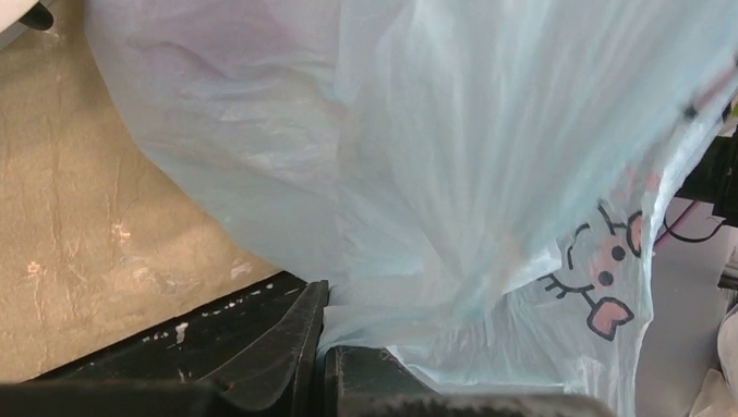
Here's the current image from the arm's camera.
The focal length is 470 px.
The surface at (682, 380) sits 71 cm from the camera.
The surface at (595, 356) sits 19 cm from the camera.
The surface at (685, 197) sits 45 cm from the camera.
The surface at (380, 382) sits 7 cm from the camera.
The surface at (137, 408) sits 3 cm from the camera.
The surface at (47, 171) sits 19 cm from the camera.
